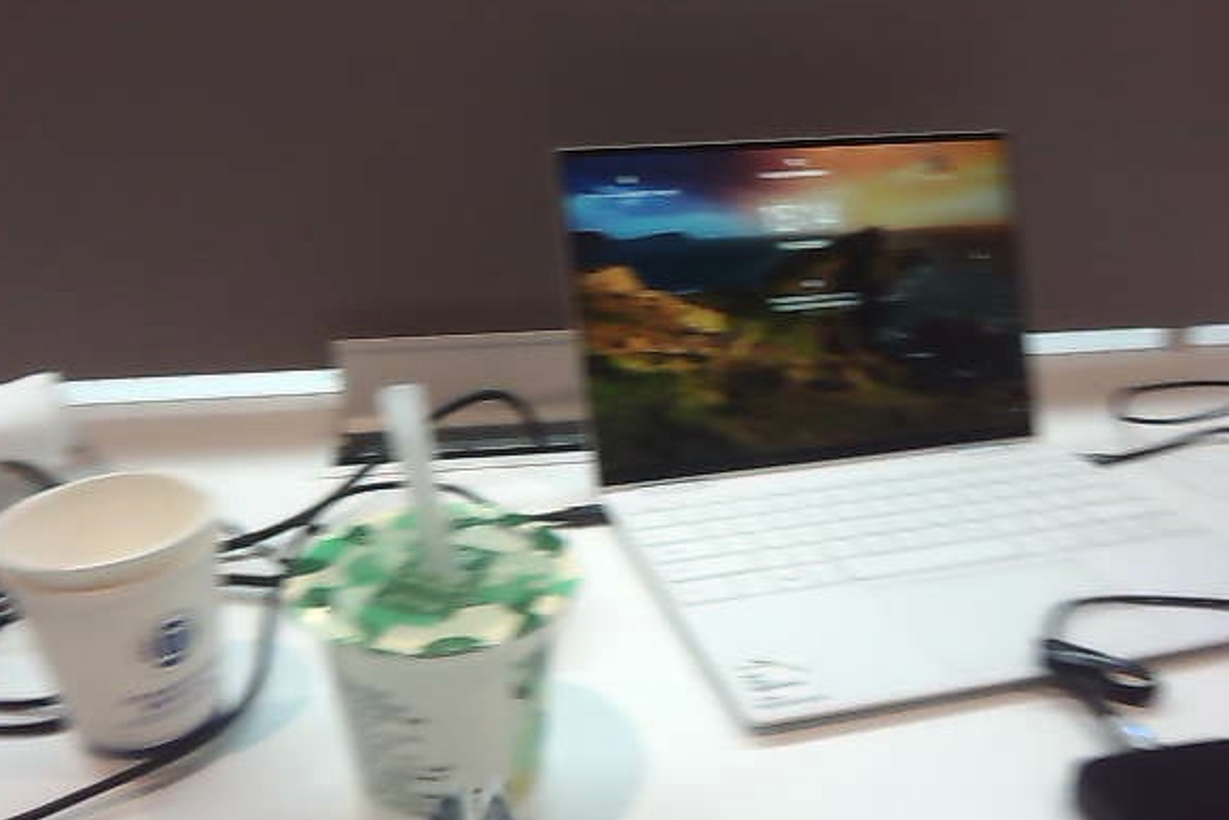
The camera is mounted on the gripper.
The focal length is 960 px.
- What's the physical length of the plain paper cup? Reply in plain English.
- I'd put the plain paper cup at 4.1in.
